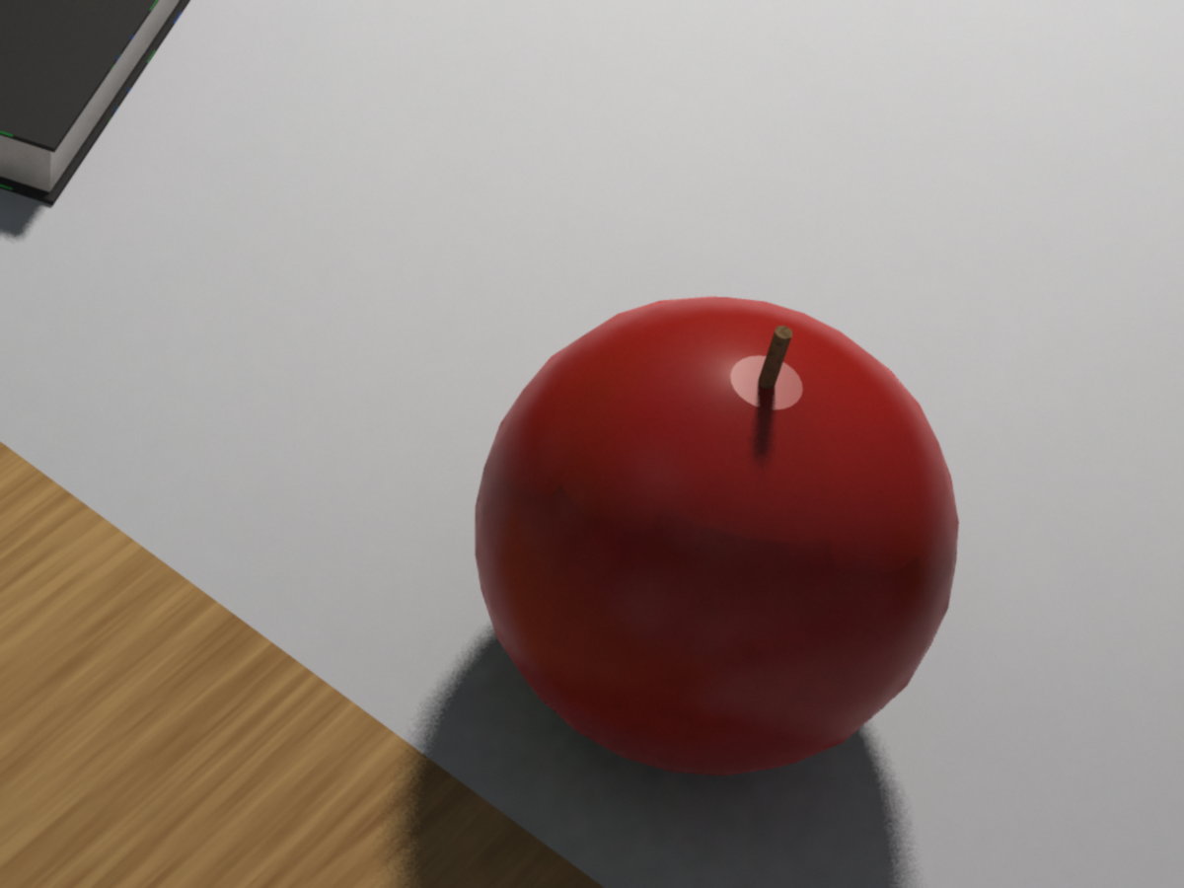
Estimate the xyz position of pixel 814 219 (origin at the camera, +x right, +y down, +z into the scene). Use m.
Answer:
(0.043, -0.044, 0.471)

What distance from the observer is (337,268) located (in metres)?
0.44

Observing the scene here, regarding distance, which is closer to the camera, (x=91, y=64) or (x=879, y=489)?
(x=879, y=489)

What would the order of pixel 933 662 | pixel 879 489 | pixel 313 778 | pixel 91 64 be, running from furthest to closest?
pixel 91 64
pixel 933 662
pixel 313 778
pixel 879 489

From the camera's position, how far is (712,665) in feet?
1.10

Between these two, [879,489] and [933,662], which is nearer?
[879,489]

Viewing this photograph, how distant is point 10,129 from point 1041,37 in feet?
0.74

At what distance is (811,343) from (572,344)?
0.04 m

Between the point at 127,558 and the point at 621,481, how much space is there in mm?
94

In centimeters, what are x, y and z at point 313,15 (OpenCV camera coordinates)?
(-5.6, -8.6, 48.5)

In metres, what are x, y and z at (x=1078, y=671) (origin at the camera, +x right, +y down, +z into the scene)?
(0.082, 0.038, 0.405)

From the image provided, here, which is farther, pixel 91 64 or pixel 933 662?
pixel 91 64

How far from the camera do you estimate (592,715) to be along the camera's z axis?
13.73 inches

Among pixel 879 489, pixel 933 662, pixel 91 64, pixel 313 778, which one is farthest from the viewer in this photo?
pixel 91 64

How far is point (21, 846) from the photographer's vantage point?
0.35 metres

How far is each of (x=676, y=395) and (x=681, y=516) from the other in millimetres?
19

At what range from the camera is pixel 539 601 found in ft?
1.12

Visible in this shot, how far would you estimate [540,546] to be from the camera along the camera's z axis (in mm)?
341

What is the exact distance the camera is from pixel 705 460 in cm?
33.3

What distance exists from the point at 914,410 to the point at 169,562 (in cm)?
12.1

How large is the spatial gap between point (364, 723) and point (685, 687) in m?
0.06

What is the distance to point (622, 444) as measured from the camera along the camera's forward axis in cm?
33.7

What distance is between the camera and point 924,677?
0.40 m
